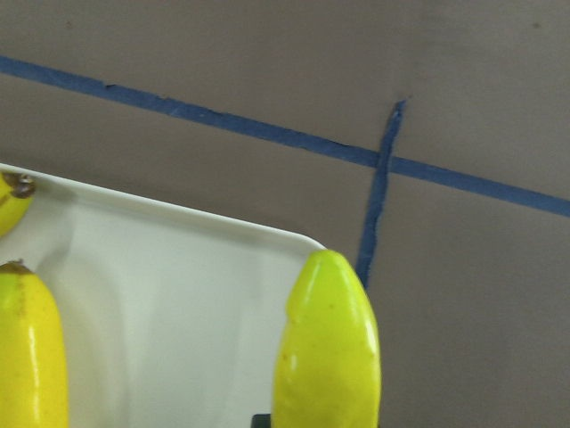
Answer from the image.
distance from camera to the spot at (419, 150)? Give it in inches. 9.7 inches
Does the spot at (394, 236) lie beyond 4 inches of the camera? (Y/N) Y
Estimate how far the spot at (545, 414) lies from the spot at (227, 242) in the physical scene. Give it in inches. 8.2 inches
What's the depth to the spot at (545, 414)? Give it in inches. 9.4 inches
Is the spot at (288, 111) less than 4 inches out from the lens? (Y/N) N
